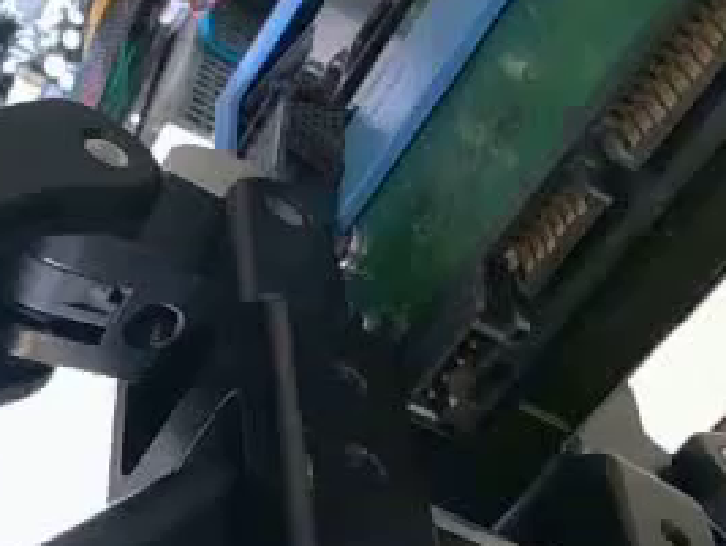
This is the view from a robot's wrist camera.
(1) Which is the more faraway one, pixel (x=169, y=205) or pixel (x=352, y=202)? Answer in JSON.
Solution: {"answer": "pixel (x=352, y=202)"}
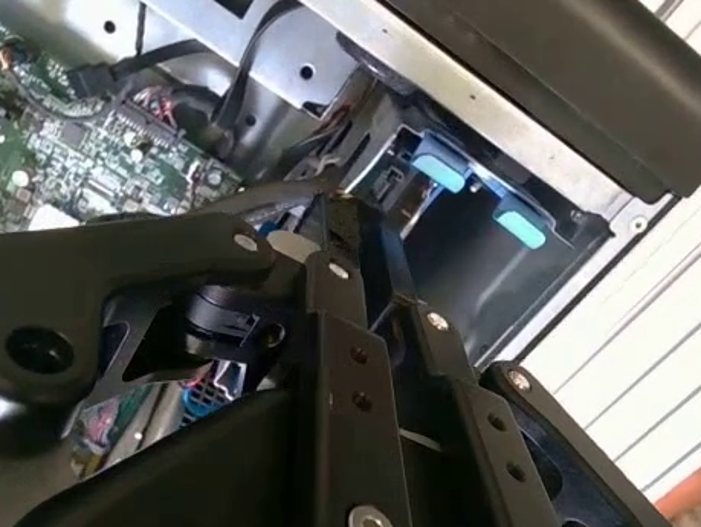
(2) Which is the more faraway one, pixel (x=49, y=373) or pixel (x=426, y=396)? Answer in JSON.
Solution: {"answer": "pixel (x=426, y=396)"}
